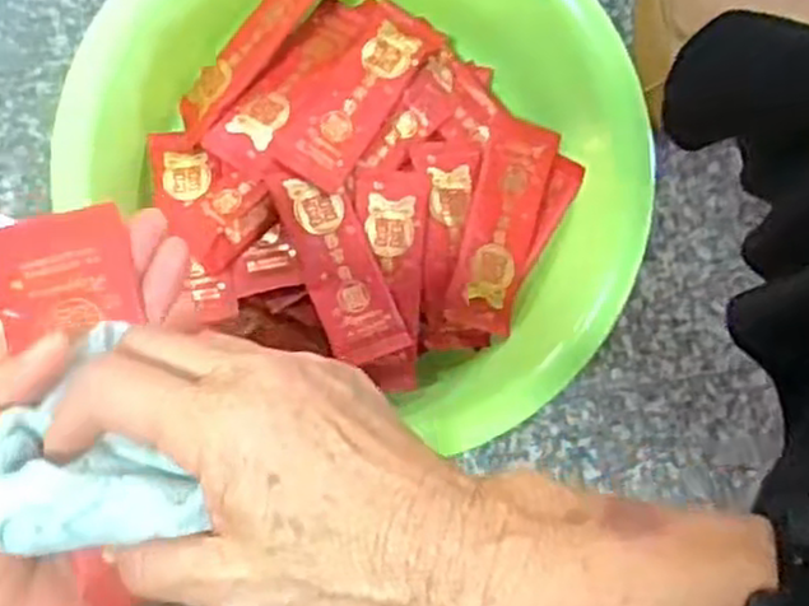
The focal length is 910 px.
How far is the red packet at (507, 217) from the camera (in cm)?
58.8
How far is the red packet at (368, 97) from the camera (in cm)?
57.7
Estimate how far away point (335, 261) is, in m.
0.559
